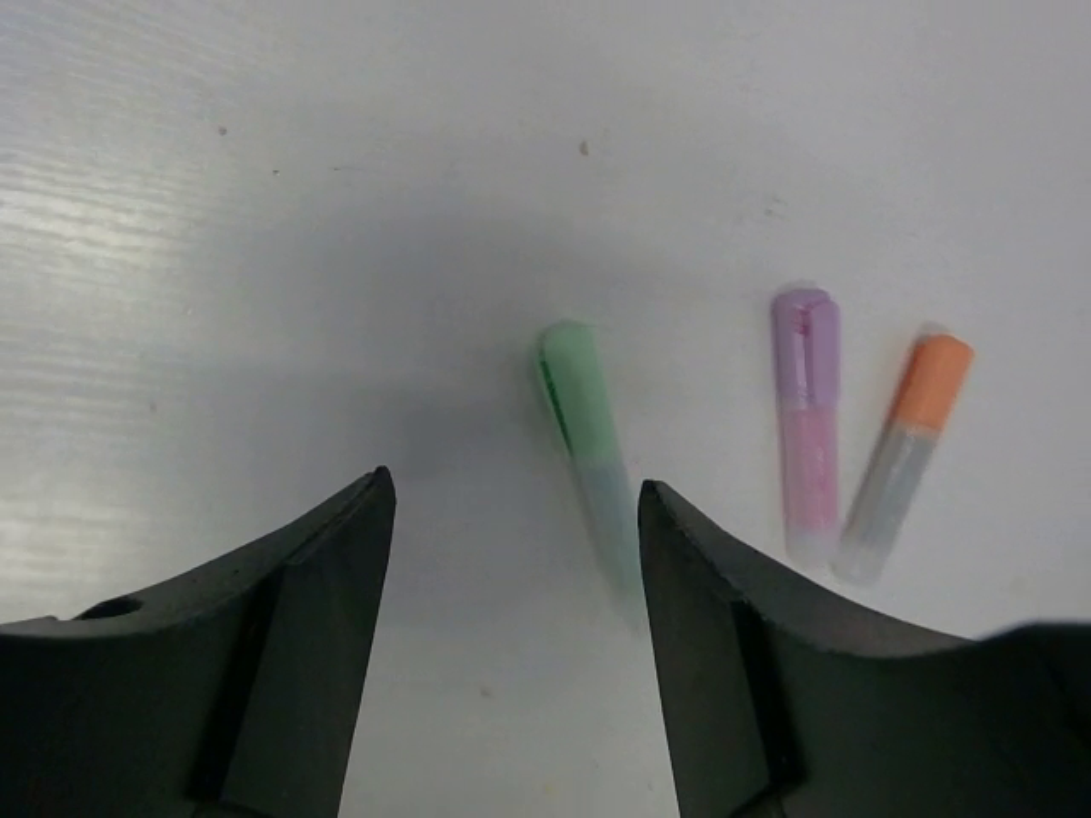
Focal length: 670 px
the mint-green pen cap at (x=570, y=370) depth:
22.5 cm
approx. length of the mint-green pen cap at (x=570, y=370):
5.1 cm
